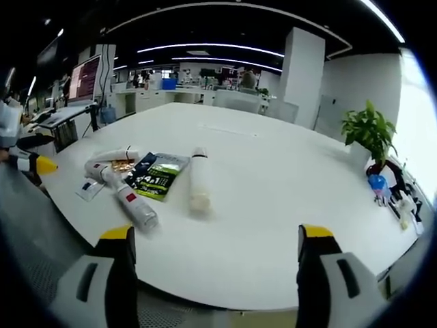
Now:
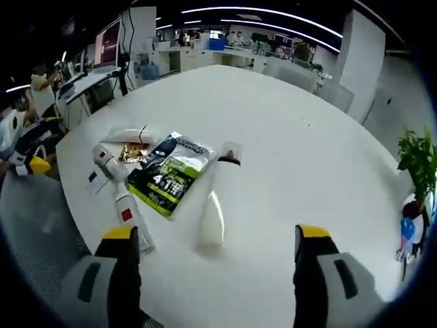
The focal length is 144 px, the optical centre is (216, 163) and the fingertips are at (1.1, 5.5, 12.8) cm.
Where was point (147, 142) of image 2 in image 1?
[132, 158]
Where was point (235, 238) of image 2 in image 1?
[217, 203]
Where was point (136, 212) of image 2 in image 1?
[138, 195]
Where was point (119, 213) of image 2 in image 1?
[123, 199]
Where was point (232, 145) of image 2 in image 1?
[200, 148]
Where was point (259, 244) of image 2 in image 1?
[237, 204]
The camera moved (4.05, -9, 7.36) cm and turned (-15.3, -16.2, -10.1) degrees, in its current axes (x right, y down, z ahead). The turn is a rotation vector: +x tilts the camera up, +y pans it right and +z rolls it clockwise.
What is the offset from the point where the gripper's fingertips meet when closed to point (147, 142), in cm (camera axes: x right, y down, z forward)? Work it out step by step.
Same point in image 1: (132, 158)
Lens distortion: too large to triangulate
Estimated depth ≈ 27.2 cm
Right of the camera ≈ -14.4 cm
Down from the camera ≈ -4.4 cm
Offset = (right, down, depth) - fingertips = (-14.4, -4.4, 27.2) - (1.1, 5.5, 12.8) = (-15.5, -9.9, 14.4) cm
Is that point where the fingertips would close? no
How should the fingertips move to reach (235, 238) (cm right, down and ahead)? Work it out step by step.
Same point in image 1: (217, 203)
Lens distortion: too large to triangulate
Estimated depth ≈ 17.5 cm
Right of the camera ≈ 2.6 cm
Down from the camera ≈ 10.2 cm
Offset = (right, down, depth) - fingertips = (2.6, 10.2, 17.5) - (1.1, 5.5, 12.8) = (1.5, 4.7, 4.7) cm
Is that point where the fingertips would close? no
